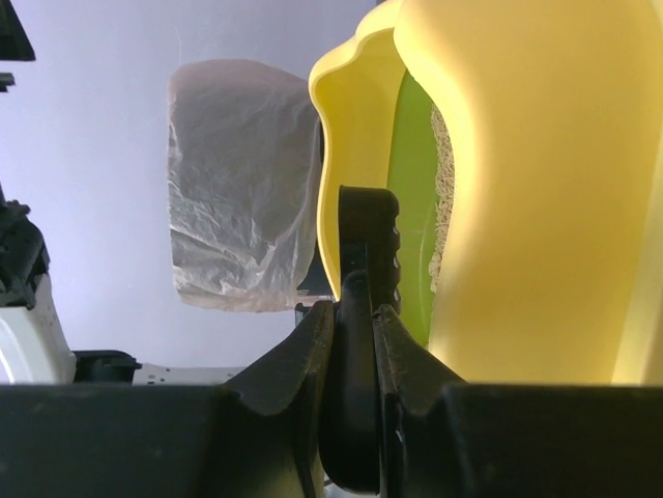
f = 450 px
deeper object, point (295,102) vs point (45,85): Point (45,85)
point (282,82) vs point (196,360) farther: Point (196,360)
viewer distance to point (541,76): 5.2 inches
